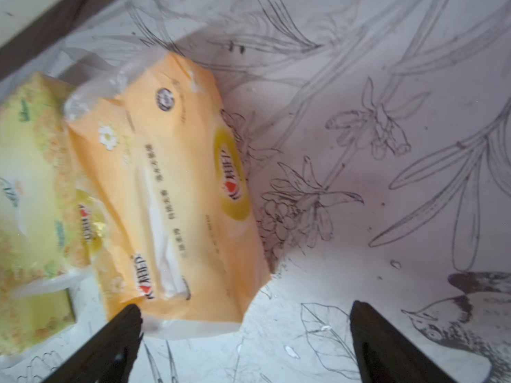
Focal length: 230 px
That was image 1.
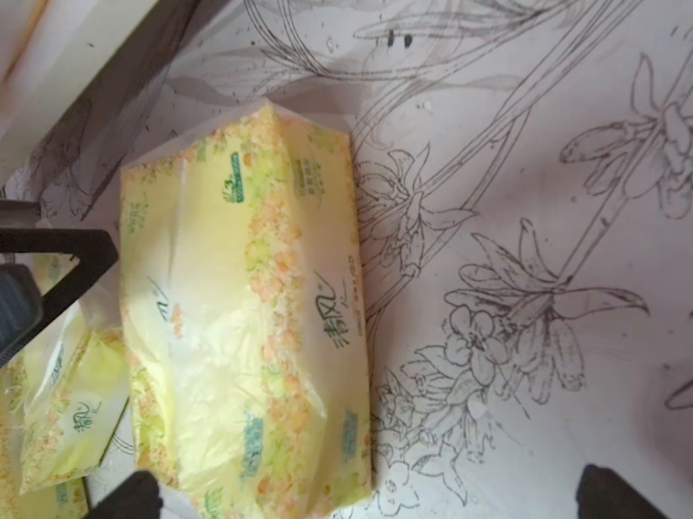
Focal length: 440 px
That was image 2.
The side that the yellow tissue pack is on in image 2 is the left.
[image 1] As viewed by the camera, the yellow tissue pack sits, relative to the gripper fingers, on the left.
